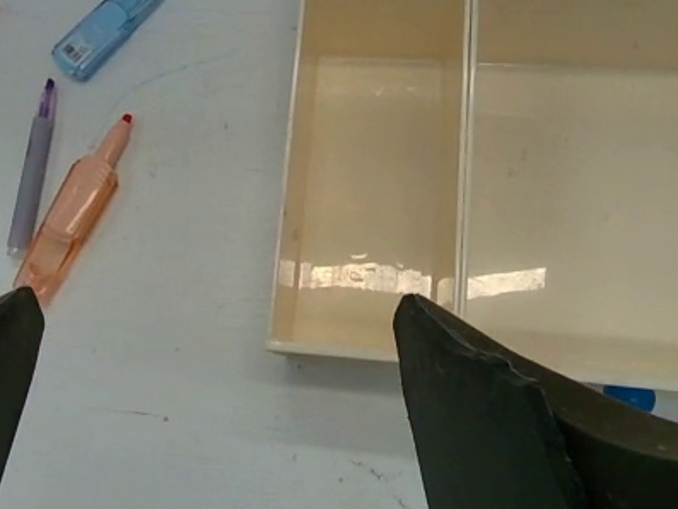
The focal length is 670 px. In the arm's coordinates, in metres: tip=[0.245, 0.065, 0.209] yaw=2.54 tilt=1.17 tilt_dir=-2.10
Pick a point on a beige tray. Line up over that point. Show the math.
Beige tray: pixel (535, 147)
Going straight down, the gripper lands at: (283, 358)
Error right in the image ≈ 0.122 m
Error up in the image ≈ 0.109 m
Image right, in the arm's axes = (cos(yaw), sin(yaw)) = (cos(2.54), sin(2.54)) = (-0.824, 0.566)
Image up, in the arm's axes = (-sin(yaw), cos(yaw)) = (-0.566, -0.824)
Move = error right × image right + error up × image up = 0.122 × (-0.824, 0.566) + 0.109 × (-0.566, -0.824) = (-0.162, -0.021) m
Goal = tip + move = (0.245, 0.065) + (-0.162, -0.021) = (0.083, 0.044) m
Length of the move = √((-0.162)² + (-0.021)²) = 0.163 m
Lined up before moving (within 0.02 m)? 0.163 ≥ 0.02, so no
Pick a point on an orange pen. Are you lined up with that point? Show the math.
Orange pen: pixel (86, 190)
Going straight down, the gripper lands at: (283, 358)
Error right in the image ≈ -0.112 m
Error up in the image ≈ 0.094 m
Image right, in the arm's axes = (cos(yaw), sin(yaw)) = (cos(2.54), sin(2.54)) = (-0.824, 0.566)
Image up, in the arm's axes = (-sin(yaw), cos(yaw)) = (-0.566, -0.824)
Move = error right × image right + error up × image up = -0.112 × (-0.824, 0.566) + 0.094 × (-0.566, -0.824) = (0.039, -0.141) m
Goal = tip + move = (0.245, 0.065) + (0.039, -0.141) = (0.284, -0.076) m
Length of the move = √(0.039² + (-0.141)²) = 0.146 m
Lined up (within 0.02 m)? 0.146 ≥ 0.02, so no
